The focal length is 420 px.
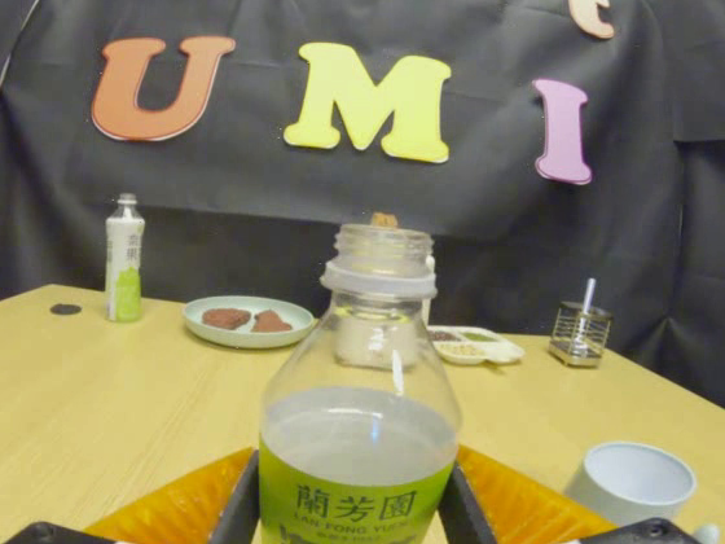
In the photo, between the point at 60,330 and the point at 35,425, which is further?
the point at 60,330

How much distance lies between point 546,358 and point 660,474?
0.519 metres

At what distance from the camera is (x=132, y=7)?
680 mm

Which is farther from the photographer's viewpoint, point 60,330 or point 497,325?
point 497,325

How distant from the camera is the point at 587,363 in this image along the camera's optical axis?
0.608 metres

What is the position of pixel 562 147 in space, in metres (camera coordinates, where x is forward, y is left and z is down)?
(0.868, -0.476, -0.342)

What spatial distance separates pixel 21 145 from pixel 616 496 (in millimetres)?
1091

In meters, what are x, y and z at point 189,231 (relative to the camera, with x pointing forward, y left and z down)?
(0.747, 0.329, -0.092)

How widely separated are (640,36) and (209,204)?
4.568 ft

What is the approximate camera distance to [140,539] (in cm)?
6.8

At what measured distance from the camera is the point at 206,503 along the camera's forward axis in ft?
0.305

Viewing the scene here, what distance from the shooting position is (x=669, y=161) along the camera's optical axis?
35.79 inches

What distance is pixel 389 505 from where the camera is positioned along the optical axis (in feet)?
0.299

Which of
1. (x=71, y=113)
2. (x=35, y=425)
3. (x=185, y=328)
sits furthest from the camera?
(x=71, y=113)

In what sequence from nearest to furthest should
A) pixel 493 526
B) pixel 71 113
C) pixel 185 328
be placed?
pixel 493 526 < pixel 185 328 < pixel 71 113

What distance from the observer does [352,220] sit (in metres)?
0.805

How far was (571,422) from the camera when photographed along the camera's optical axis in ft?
1.281

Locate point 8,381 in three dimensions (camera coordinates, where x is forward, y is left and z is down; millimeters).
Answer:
(272, 333, 115)

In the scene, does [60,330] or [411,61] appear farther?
[411,61]

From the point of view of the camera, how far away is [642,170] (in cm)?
90.2

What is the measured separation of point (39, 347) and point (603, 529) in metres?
0.529

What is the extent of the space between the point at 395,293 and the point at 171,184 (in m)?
0.764

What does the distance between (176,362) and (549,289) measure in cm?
78.9
